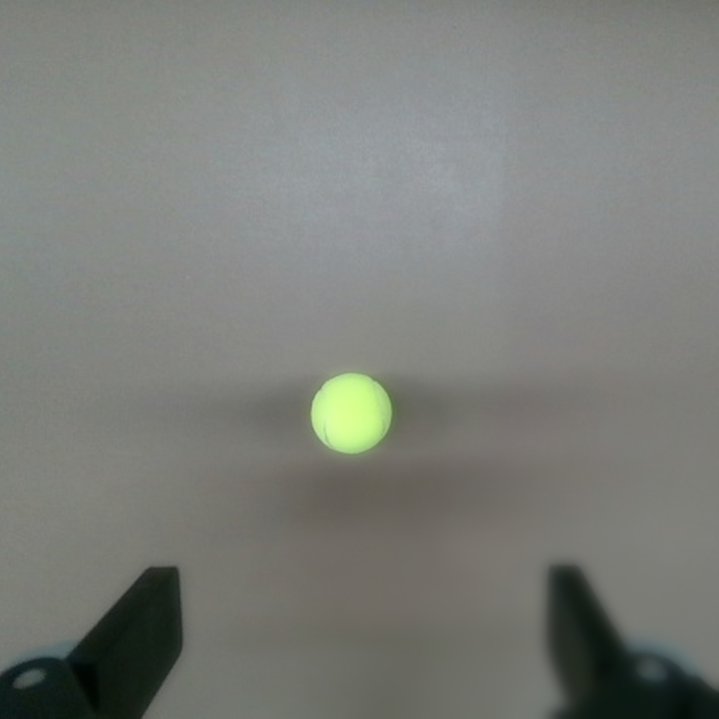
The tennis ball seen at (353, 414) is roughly 6.5 centimetres across.
